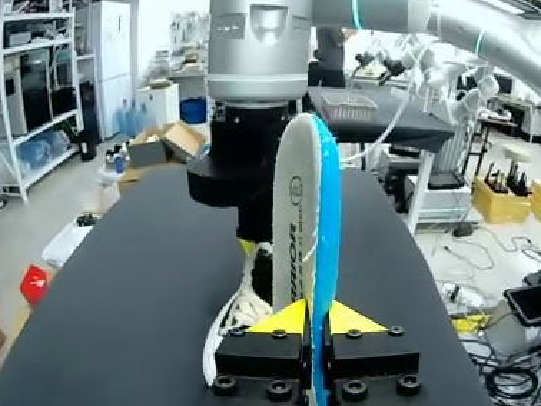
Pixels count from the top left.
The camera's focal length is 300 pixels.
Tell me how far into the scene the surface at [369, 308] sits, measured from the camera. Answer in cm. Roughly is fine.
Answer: 41 centimetres.
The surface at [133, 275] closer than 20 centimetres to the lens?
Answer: No.
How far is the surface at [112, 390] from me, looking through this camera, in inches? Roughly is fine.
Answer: 11 inches.
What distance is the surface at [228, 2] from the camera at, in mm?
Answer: 209 millimetres.
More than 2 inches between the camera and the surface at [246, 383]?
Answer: Yes.
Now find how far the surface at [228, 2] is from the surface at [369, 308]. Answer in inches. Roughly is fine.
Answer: 17 inches.
